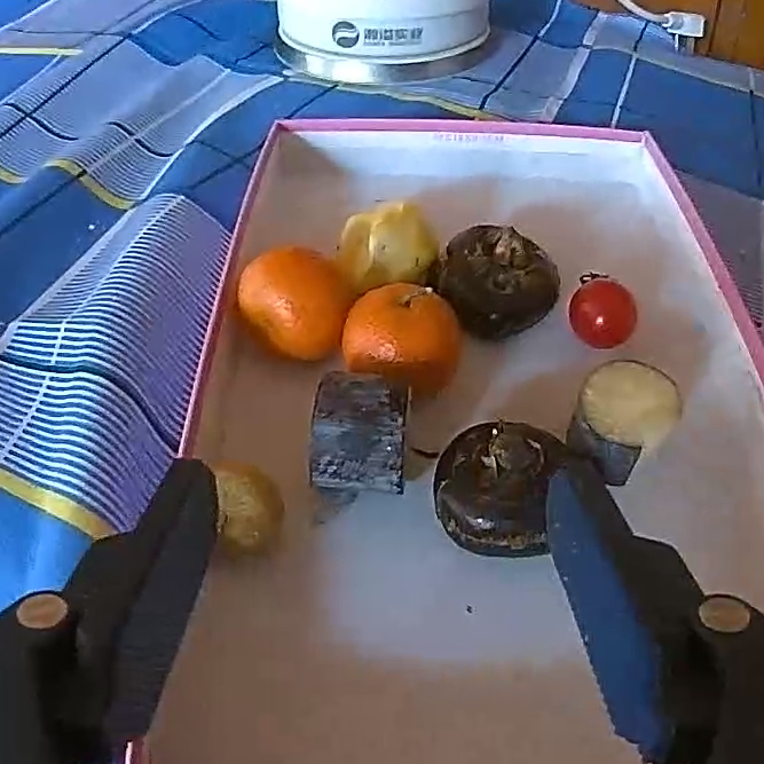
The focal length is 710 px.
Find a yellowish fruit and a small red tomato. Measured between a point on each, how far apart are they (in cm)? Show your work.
Yellowish fruit: at (387, 246), depth ≈ 26.3 cm
Small red tomato: at (604, 313), depth ≈ 24.8 cm
Offset in the image plane ≈ 8.3 cm
Depth offset = 26.3 - 24.8 = 1.5 cm
Distance = sqrt(offset in the image plane^2 + depth offset^2) = sqrt(8.3^2 + 1.5^2) = 8.4 cm
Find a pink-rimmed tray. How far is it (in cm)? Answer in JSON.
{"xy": [382, 695], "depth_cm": 16.6}
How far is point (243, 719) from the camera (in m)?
0.159
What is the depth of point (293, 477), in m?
0.218
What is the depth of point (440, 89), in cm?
42.3
